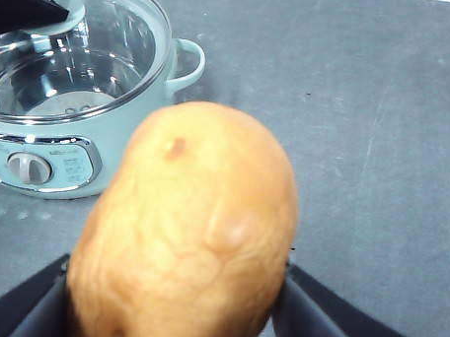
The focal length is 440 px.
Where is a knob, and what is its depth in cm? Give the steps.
Position in the image: (28, 166)
Opposite edges: (8, 166), (51, 170)
Size in the image = √((51 - 8)² + (170 - 166)²) = 43 px
Real size ≈ 3.9 cm
Distance from the camera = focal length · real size / size in the image = 440 · 3.9 / 43 = 39.9 cm
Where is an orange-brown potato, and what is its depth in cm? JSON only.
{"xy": [177, 264], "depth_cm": 9.0}
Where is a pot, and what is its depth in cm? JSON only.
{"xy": [47, 101], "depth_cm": 56.0}
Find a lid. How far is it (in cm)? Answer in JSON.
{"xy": [69, 71], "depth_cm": 55.4}
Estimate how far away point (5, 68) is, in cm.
51.9
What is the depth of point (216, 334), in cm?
9.2
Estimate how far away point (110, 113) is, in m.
0.398
